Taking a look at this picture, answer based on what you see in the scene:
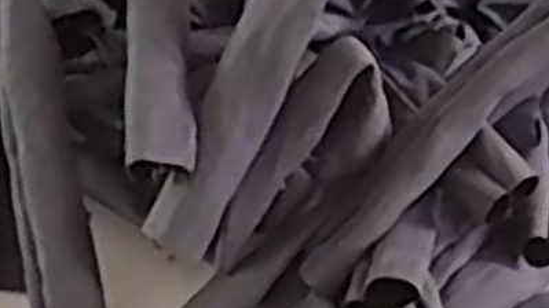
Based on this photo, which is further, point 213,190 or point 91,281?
point 91,281

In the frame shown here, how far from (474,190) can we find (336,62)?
8.7cm

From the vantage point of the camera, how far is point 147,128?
0.449 metres

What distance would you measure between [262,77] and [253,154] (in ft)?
0.110

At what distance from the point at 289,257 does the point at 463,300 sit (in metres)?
0.084

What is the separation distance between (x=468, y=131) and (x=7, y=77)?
21.1 cm

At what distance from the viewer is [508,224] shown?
20.49 inches

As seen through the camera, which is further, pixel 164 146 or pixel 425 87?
pixel 425 87

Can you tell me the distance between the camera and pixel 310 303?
0.488 metres

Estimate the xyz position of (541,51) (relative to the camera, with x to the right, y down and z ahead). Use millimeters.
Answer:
(122, -47, 486)

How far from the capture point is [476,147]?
0.499 meters

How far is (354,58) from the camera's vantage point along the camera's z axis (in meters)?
0.458

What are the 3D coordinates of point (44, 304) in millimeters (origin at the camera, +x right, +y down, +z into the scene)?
(-106, 69, 525)

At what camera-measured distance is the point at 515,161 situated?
48.4 centimetres

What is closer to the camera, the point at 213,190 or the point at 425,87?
the point at 213,190

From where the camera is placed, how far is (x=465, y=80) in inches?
19.88

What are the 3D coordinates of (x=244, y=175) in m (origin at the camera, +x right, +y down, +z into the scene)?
(-0.013, 0.009, 0.469)

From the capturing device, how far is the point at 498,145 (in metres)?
0.493

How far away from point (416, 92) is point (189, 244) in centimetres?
13.5

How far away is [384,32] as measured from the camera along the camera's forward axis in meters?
0.572

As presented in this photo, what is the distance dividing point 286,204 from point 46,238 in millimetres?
111
